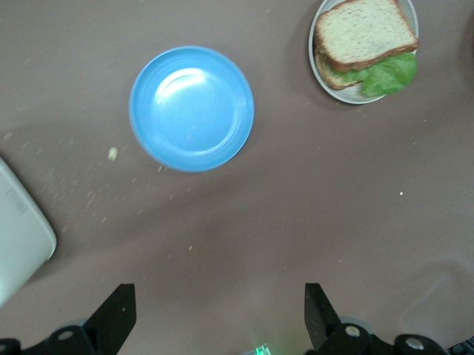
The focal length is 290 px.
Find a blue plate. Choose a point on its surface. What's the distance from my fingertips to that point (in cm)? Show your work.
Where the fingertips would meet: at (221, 288), depth ≈ 16.4 cm
Blue plate: at (191, 99), depth ≈ 47.8 cm
Ahead = object depth − fingertip depth = 47.8 − 16.4 = 31.4 cm
Right of the fingertips ≈ -7.0 cm
Down from the fingertips ≈ -19.8 cm
Total distance = √(ahead² + right² + down²) = √(31.4² + (-7.0)² + (-19.8)²) = 37.8 cm
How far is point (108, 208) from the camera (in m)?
0.514
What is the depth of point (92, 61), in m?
0.445
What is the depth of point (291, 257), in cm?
61.0
